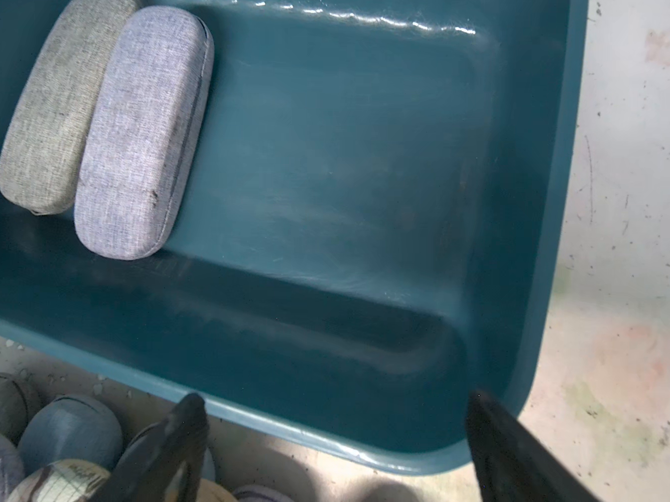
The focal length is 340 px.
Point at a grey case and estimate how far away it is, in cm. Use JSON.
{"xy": [147, 118], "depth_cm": 20.9}
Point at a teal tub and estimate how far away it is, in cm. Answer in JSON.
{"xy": [341, 292], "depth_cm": 21.2}
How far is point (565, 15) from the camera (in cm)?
15.2
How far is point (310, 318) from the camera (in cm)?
21.1
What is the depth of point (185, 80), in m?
0.215
